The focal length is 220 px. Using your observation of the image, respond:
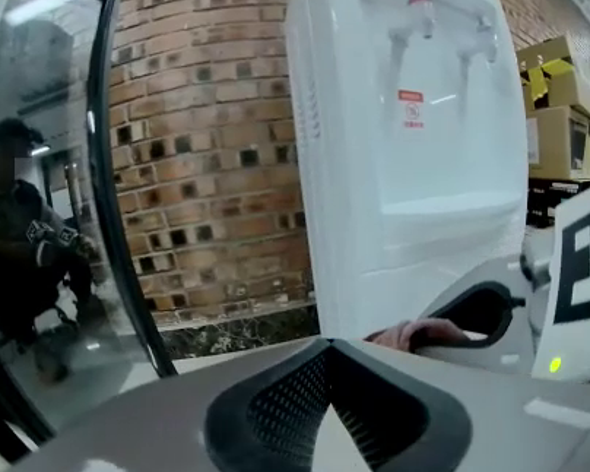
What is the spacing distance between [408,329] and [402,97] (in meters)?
0.229

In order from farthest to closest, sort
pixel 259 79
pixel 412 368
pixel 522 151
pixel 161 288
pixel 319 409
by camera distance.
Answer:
pixel 161 288
pixel 259 79
pixel 522 151
pixel 319 409
pixel 412 368

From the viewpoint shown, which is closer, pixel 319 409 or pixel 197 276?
pixel 319 409

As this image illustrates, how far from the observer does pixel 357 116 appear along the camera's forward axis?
0.552 ft

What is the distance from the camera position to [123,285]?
16.41 inches

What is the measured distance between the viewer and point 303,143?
0.366 metres

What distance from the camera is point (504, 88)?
190mm

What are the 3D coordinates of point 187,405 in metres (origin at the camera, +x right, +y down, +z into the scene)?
(-0.034, 0.051, 0.055)

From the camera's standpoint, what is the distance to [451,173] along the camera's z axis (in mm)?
221

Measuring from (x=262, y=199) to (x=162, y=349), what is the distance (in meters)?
0.452

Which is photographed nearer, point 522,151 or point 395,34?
point 395,34

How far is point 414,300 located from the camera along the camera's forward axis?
0.711 feet

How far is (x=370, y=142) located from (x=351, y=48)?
87mm

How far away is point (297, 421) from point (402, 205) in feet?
0.667

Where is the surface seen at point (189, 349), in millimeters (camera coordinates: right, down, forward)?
(-340, 357, 636)

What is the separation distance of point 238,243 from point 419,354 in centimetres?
52.6

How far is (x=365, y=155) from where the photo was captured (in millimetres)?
177

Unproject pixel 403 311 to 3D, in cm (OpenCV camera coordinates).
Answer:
(11.8, 8.5, 21.9)

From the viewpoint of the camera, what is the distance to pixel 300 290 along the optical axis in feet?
2.154

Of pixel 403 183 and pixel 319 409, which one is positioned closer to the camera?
pixel 319 409

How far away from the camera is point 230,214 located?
0.582m

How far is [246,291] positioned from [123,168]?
0.482 metres

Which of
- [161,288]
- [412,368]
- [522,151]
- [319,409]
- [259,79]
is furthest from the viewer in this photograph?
[161,288]
